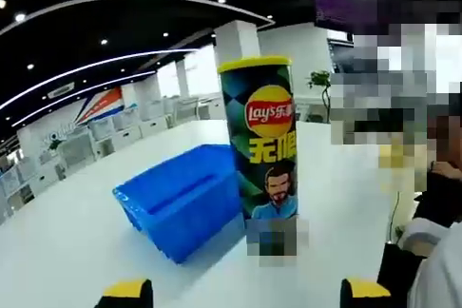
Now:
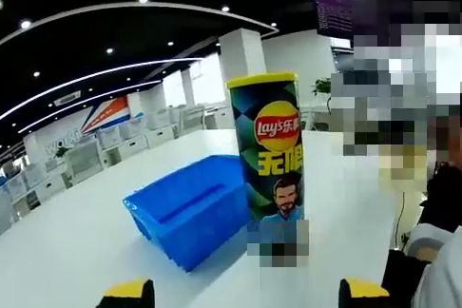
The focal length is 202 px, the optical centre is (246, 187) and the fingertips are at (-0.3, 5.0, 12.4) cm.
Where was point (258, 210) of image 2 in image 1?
[249, 200]
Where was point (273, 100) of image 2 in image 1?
[265, 84]
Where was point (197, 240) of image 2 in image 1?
[187, 231]
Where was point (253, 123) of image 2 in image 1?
[244, 107]
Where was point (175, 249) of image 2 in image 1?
[164, 240]
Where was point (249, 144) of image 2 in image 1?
[239, 130]
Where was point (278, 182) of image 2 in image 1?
[270, 170]
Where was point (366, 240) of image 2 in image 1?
[362, 231]
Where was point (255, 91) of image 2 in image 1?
[246, 75]
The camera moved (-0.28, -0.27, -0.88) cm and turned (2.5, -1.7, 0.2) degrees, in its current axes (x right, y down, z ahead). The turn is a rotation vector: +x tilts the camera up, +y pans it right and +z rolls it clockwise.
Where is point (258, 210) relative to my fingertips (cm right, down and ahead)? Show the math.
In image 1: (249, 200)
Lens distortion: small
With the camera's turn undone = (249, 200) rotated by (-2.5, 1.7, -0.2) degrees = (255, 209)
Shift in x = 255 - 258 = -3 px, too small to triangulate
Estimated depth ≈ 21.3 cm
Right of the camera = (x - centre x) · depth / focal length = (258 - 246) · 21.3 / 202 = 1.3 cm
Down from the camera = (y - centre y) · depth / focal length = (210 - 187) · 21.3 / 202 = 2.4 cm
From the fingertips = (right, down, depth) - fingertips = (1.3, 2.4, 21.3) - (-0.3, 5.0, 12.4) = (1.6, -2.6, 8.9) cm
Between the fingers? no
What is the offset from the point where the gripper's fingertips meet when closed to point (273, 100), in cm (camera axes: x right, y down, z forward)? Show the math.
In image 1: (265, 84)
Lens distortion: too large to triangulate
Estimated depth ≈ 15.8 cm
Right of the camera ≈ 2.3 cm
Down from the camera ≈ -7.4 cm
From the fingertips = (right, down, depth) - fingertips = (2.3, -7.4, 15.8) - (-0.3, 5.0, 12.4) = (2.6, -12.4, 3.4) cm
Between the fingers? no
